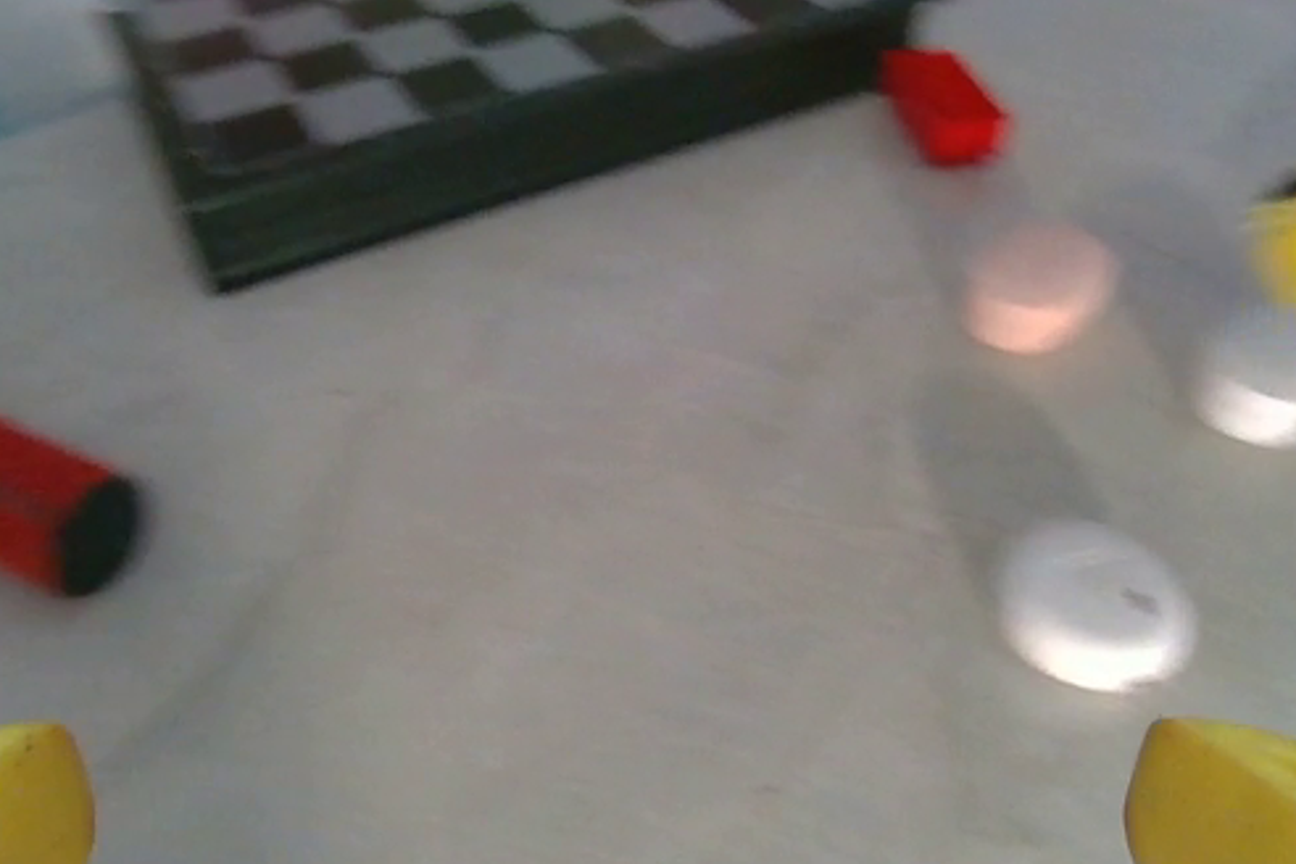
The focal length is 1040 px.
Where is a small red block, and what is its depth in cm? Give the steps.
Position in the image: (944, 104)
Opposite edges: (907, 132), (974, 77)
Size in pixels = sqrt((974 - 907)^2 + (132 - 77)^2) = 87 px
Physical size ≈ 3.8 cm
Depth = focal length * physical size / size in pixels = 1040 * 3.8 / 87 = 45.4 cm
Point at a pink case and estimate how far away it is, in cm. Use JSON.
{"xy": [1041, 288], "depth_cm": 35.9}
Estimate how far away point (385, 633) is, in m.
0.293
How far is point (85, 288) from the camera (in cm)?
40.5
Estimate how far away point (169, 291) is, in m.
0.403
